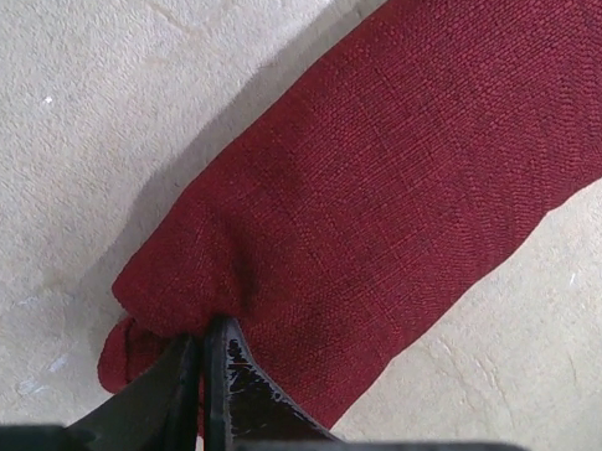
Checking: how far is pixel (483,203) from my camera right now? I'd say 0.153 m.
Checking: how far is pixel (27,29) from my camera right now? I'd say 0.110 m.
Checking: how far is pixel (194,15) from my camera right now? I'd say 0.123 m.
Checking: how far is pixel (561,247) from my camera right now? I'd say 0.202 m.
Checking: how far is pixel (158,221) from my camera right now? I'd say 0.138 m.
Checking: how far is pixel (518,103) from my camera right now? I'd say 0.144 m.
